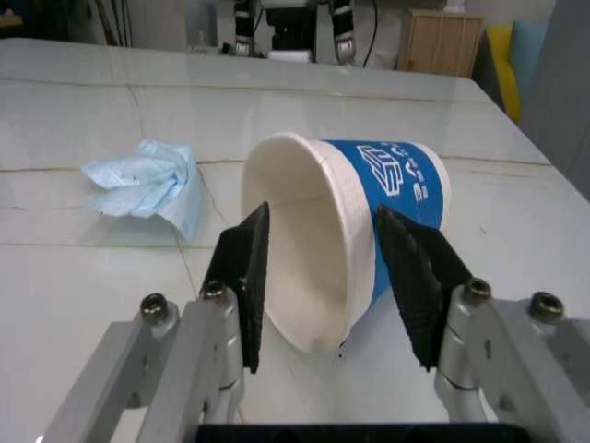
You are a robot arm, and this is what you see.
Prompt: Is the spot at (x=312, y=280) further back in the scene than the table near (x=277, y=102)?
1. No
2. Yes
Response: 1. No

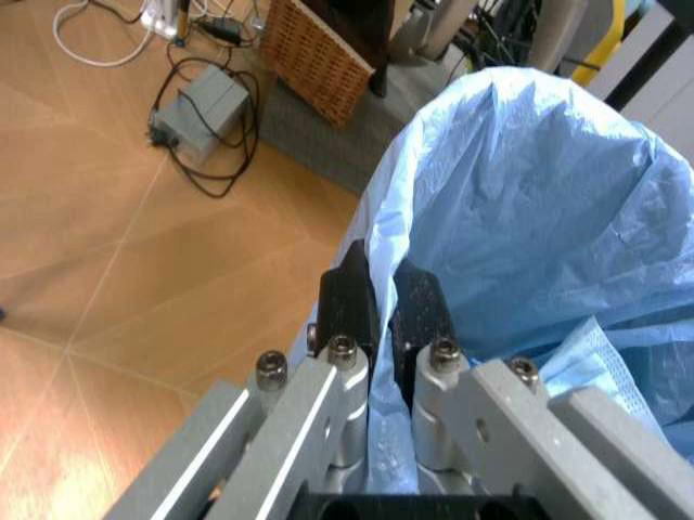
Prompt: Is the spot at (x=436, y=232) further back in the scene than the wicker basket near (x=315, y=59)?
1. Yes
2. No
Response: 2. No

